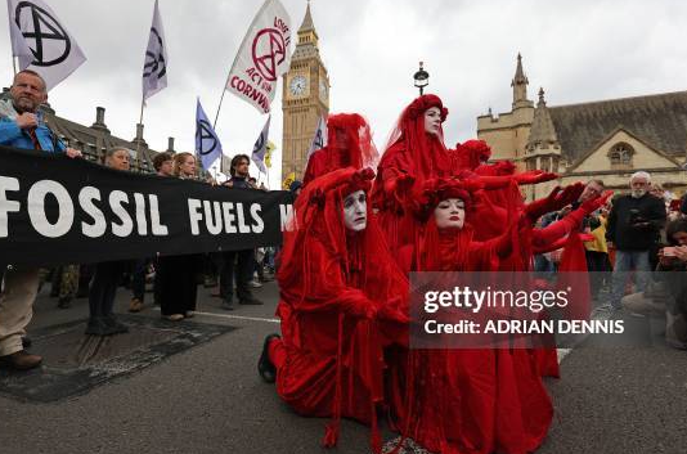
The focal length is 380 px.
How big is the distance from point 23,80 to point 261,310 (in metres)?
3.53

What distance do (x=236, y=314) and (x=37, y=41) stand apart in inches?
152

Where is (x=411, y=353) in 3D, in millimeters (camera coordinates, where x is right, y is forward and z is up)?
(368, 2101, -687)

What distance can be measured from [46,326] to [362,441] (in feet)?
13.4

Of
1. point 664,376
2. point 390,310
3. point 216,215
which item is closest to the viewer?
point 390,310

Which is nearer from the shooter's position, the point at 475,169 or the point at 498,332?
the point at 498,332

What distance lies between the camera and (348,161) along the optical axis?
9.33 feet

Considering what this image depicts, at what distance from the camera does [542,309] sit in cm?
259

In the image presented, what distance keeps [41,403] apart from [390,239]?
2.44m

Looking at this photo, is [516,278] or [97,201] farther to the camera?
[97,201]

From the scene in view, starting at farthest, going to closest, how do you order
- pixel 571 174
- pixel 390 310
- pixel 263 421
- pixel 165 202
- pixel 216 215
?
pixel 571 174
pixel 216 215
pixel 165 202
pixel 263 421
pixel 390 310

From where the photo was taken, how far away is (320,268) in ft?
6.58

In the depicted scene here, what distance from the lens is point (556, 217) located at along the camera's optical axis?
6620 millimetres

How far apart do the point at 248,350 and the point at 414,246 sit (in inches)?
79.9

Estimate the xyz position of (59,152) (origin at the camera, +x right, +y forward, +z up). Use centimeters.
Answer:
(-240, 320, 63)

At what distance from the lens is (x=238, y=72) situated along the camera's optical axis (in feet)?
21.7

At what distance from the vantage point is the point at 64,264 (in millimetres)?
3124

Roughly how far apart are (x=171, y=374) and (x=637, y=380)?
349 cm

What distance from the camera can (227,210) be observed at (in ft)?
17.1

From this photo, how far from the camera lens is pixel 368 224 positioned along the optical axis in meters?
2.26

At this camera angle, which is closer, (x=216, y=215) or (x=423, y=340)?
(x=423, y=340)

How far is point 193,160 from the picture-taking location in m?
5.42

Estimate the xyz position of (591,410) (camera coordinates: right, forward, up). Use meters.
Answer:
(1.51, 2.37, -1.12)
